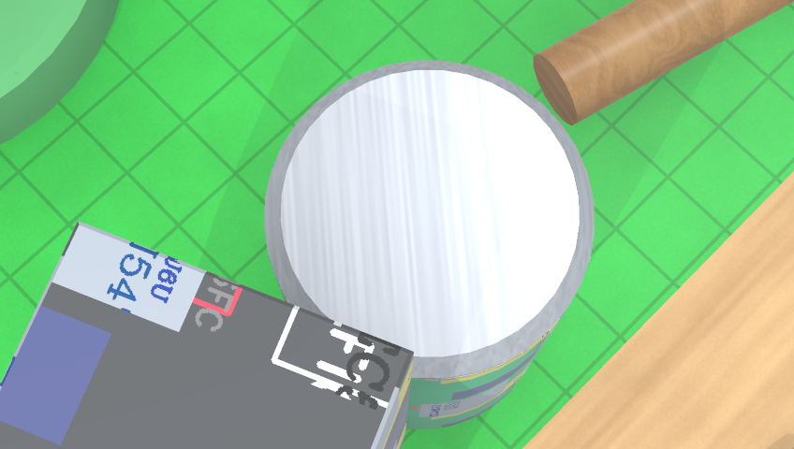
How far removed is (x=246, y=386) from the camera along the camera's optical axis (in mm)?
228

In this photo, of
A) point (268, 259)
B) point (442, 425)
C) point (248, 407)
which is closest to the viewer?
point (248, 407)

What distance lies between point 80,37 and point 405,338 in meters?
0.170

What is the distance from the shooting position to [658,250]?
395 millimetres

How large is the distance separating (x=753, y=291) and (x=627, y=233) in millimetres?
42

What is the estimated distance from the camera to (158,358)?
229 mm

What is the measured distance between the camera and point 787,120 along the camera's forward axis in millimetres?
406

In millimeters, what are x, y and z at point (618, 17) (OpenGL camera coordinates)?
(67, 63, -389)

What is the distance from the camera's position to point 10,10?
0.377 m

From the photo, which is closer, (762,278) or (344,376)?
(344,376)

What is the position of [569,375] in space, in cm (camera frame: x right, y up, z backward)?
(5.2, -4.5, -38.4)

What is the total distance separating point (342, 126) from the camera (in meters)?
0.288

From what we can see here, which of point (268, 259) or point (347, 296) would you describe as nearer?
point (347, 296)

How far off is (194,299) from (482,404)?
137 mm

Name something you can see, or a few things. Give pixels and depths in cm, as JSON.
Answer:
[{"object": "can", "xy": [433, 225], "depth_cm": 28.2}]

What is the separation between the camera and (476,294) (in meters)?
0.278

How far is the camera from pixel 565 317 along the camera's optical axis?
1.277 feet

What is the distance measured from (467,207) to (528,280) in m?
0.021
